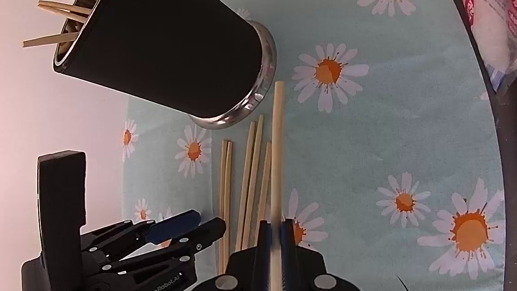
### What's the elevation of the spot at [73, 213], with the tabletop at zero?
Relative to the tabletop, the height of the spot at [73, 213] is 14.5 cm.

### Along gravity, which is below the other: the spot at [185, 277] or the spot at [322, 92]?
The one that's lower is the spot at [322, 92].

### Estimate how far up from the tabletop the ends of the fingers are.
The fingertips are 7.9 cm off the tabletop.

